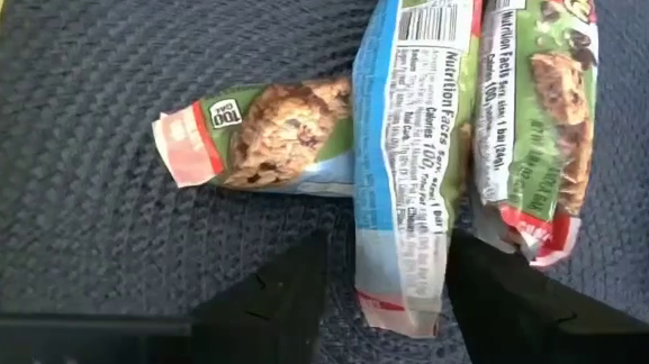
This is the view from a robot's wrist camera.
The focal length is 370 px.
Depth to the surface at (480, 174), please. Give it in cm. 9.6cm
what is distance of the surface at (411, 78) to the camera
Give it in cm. 10.3cm
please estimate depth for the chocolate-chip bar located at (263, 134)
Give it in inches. 3.8in
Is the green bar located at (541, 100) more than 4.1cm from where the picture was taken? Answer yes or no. yes
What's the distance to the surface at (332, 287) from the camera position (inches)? 4.5in
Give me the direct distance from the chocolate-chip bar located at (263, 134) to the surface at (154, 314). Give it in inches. 2.3in
